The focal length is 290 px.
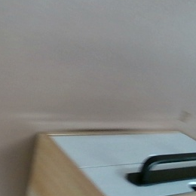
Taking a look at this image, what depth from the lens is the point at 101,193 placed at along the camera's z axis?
1.121 ft

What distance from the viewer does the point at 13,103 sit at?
16.74 inches

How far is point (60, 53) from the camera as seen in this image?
0.441 meters

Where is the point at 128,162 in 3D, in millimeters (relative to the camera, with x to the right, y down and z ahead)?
(44, 97, 446)

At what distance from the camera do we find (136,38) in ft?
1.671

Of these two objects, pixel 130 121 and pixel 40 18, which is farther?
pixel 130 121

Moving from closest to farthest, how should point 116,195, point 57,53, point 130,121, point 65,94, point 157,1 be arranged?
point 116,195 < point 57,53 < point 65,94 < point 157,1 < point 130,121

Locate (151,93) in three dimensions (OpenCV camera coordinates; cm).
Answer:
(9.8, -0.7, 57.8)

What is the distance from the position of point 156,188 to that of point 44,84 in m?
0.216

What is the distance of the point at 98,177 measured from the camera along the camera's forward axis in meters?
0.377

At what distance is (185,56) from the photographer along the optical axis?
1.929 ft

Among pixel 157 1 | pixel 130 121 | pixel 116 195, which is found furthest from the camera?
pixel 130 121

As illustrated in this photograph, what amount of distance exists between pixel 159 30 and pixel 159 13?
0.029 m

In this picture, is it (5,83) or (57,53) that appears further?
(57,53)

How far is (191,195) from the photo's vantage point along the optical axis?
39.2 centimetres

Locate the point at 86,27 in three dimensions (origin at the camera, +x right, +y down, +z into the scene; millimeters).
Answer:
(-19, -105, 450)

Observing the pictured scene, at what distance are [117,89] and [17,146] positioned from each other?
20.1cm

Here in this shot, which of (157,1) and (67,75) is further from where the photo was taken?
(157,1)

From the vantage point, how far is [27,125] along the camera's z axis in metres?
0.452

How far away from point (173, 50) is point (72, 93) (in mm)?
212

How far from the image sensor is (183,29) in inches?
22.02

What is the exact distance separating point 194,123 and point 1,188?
43.9 centimetres

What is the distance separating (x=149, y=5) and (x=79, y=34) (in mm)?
131
